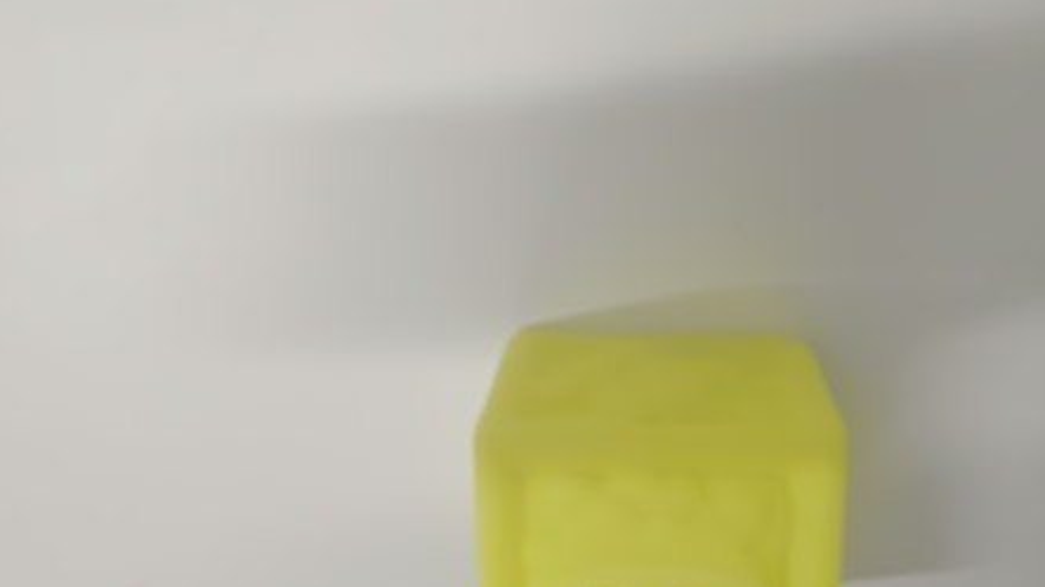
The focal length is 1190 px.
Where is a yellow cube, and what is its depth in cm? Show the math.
Location: (664, 470)
Opposite edges: (480, 543), (838, 549)
Span in pixels = sqrt((838 - 480)^2 + (549 - 543)^2) = 358 px
True span: about 5.3 cm
Distance = focal length * true span / span in pixels = 1190 * 5.3 / 358 = 17.6 cm
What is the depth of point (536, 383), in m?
0.192
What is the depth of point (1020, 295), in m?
0.217
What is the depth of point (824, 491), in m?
0.172
